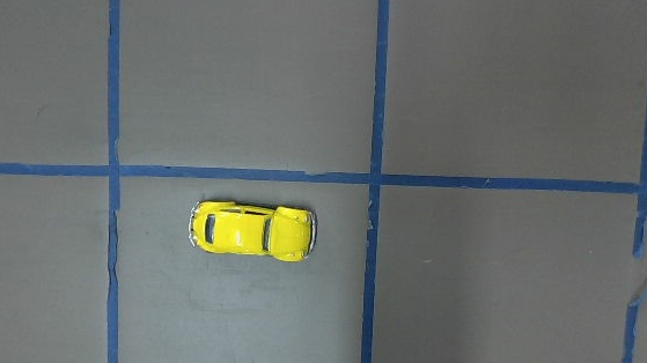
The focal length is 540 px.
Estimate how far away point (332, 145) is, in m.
0.488
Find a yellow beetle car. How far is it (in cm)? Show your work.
Position in the image: (225, 228)
Endpoints: (190, 223), (315, 237)
Span in pixels = √((315 − 190)² + (237 − 223)²) = 126 px
True span ≈ 11.3 cm
Distance = focal length × true span / span in pixels = 540 × 11.3 / 126 = 48.4 cm
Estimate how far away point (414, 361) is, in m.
0.504
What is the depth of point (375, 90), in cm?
48.2
